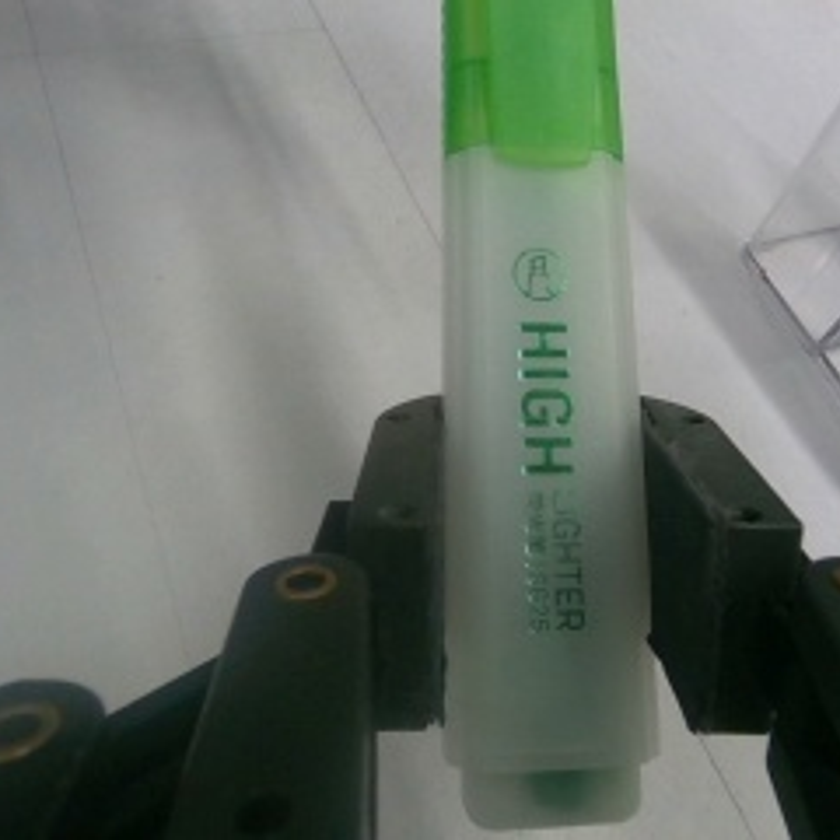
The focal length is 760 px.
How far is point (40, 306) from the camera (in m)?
0.186
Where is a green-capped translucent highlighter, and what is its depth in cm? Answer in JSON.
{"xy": [551, 740], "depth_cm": 7.3}
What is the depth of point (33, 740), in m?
0.054
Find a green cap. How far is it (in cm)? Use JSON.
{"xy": [530, 47], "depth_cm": 8.5}
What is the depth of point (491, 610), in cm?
7.5
